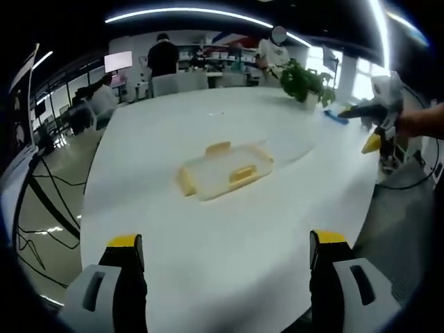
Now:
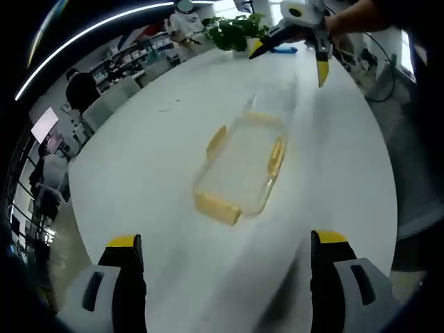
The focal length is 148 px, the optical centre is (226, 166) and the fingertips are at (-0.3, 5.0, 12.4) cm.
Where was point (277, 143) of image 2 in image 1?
[248, 167]
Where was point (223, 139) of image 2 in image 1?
[224, 150]
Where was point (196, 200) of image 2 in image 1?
[179, 174]
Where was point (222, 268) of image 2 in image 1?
[162, 217]
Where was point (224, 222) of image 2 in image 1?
[183, 192]
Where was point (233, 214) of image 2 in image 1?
[189, 189]
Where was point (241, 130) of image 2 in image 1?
[240, 153]
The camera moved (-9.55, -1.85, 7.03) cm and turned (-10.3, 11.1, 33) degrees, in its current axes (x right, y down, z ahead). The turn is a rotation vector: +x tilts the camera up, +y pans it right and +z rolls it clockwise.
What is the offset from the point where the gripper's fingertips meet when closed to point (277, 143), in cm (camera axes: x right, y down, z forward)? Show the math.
Match in image 1: (248, 167)
Lens distortion: small
Corrected for the turn = (248, 167) rotated by (10.3, -11.1, -33) degrees = (210, 137)
Disparity in x = 210 - 277 = -67 px
Pixels from centre = 210 - 226 = -16 px
Depth = (focal length × move right - pixels from centre × move ahead) / disparity = (148 × (-9.55) - (-16) × 7.03) / (-67) = (-1413.4 - (-112.48)) / (-67) = -1300.92 / (-67) = 19.4 cm
Right of the camera ≈ 7.0 cm
Down from the camera ≈ -3.1 cm
From the fingertips = (right, down, depth) - fingertips = (7.0, -3.1, 19.4) - (-0.3, 5.0, 12.4) = (7.3, -8.1, 7.0) cm
Between the fingers? no
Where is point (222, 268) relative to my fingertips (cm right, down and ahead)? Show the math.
Match in image 1: (162, 217)
Lens distortion: too large to triangulate
Depth ≈ 14.1 cm
Right of the camera ≈ -0.5 cm
Down from the camera ≈ 11.9 cm
From the fingertips = (right, down, depth) - fingertips = (-0.5, 11.9, 14.1) - (-0.3, 5.0, 12.4) = (-0.2, 6.9, 1.7) cm
Between the fingers? no
